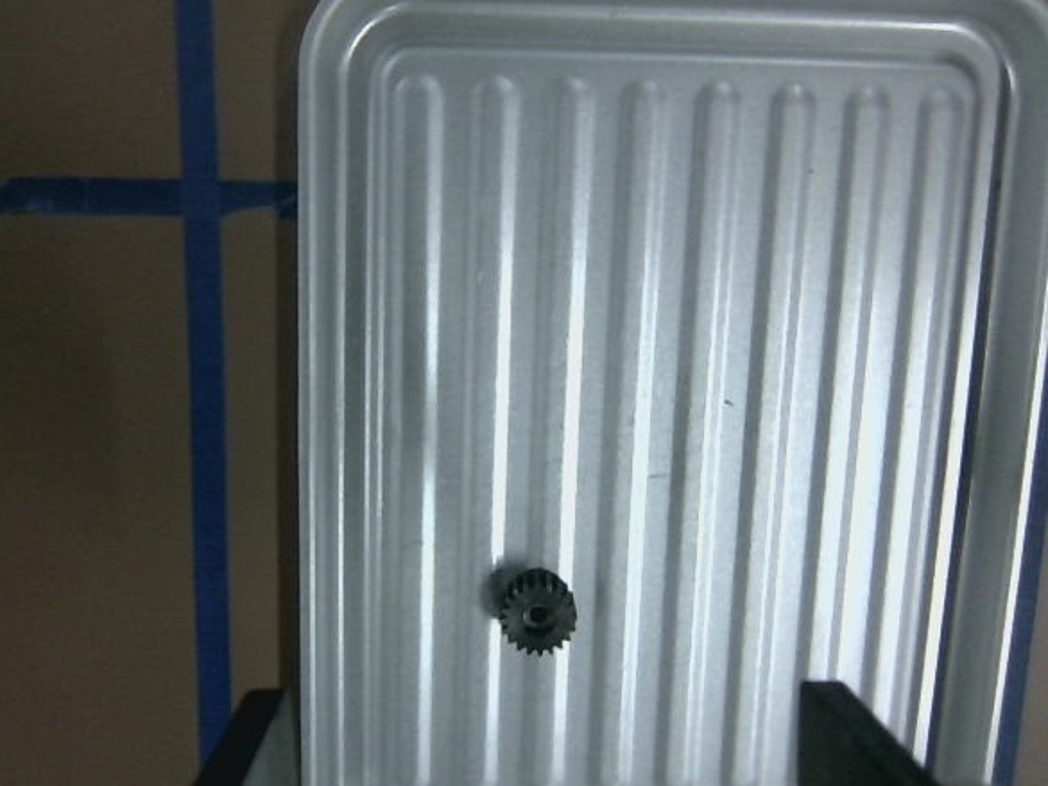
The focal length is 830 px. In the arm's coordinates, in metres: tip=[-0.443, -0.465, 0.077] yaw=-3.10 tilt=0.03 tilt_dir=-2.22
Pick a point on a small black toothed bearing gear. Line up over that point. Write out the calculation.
Small black toothed bearing gear: at (536, 611)
Where the gripper would land: (515, 587)
Error right in the picture ≈ 0.006 m
Error up in the picture ≈ -0.008 m
Picture right, in the arm's axes = (cos(yaw), sin(yaw)) = (cos(-3.10), sin(-3.10)) = (-0.999, -0.042)
Picture up, in the arm's axes = (-sin(yaw), cos(yaw)) = (0.042, -0.999)
Move = error right · picture right + error up · picture up = 0.006 · (-0.999, -0.042) + (-0.008) · (0.042, -0.999) = (-0.006, 0.008) m
New position = tip + move = (-0.443, -0.465) + (-0.006, 0.008) = (-0.449, -0.457) m
Distance to move = √((-0.006)² + 0.008²) = 0.010 m
Already lined up (within 0.02 m)? 0.010 < 0.02, so yes
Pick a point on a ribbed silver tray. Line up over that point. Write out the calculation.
Ribbed silver tray: at (676, 274)
Where the gripper would land: (515, 587)
Error right in the picture ≈ 0.047 m
Error up in the picture ≈ 0.086 m
Picture right, in the arm's axes = (cos(yaw), sin(yaw)) = (cos(-3.10), sin(-3.10)) = (-0.999, -0.042)
Picture up, in the arm's axes = (-sin(yaw), cos(yaw)) = (0.042, -0.999)
Move = error right · picture right + error up · picture up = 0.047 · (-0.999, -0.042) + 0.086 · (0.042, -0.999) = (-0.043, -0.088) m
New position = tip + move = (-0.443, -0.465) + (-0.043, -0.088) = (-0.486, -0.553) m
Distance to move = √((-0.043)² + (-0.088)²) = 0.098 m
Already lined up (within 0.02 m)? 0.098 ≥ 0.02, so no
